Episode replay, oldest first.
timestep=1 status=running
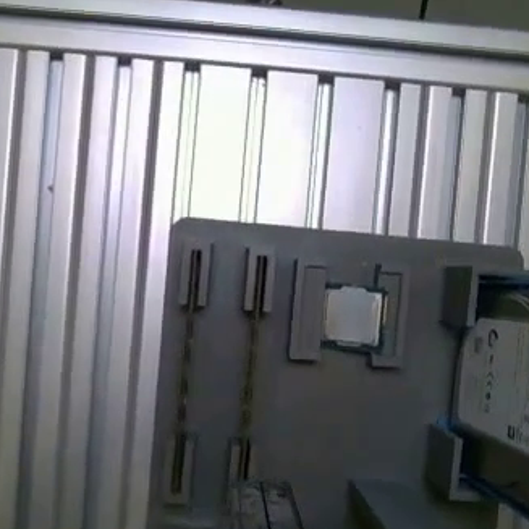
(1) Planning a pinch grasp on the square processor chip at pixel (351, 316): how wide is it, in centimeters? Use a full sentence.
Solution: The real-world width of the square processor chip at pixel (351, 316) is close to 3.1 centimeters.
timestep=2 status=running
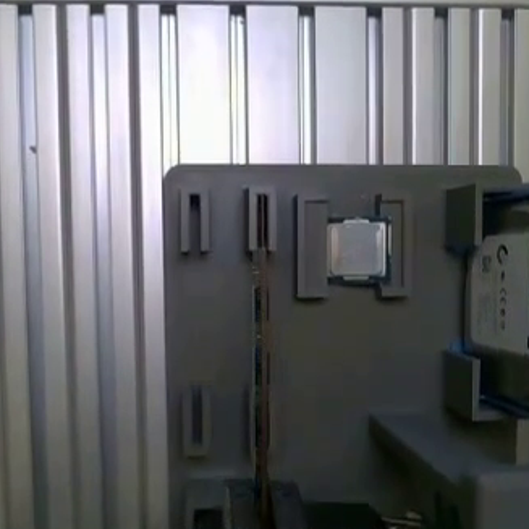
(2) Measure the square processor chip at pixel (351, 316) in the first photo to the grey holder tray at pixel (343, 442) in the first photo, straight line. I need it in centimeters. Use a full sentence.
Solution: Measured in 3D, the distance from the square processor chip at pixel (351, 316) in the first photo to the grey holder tray at pixel (343, 442) in the first photo is 7.4 centimeters.
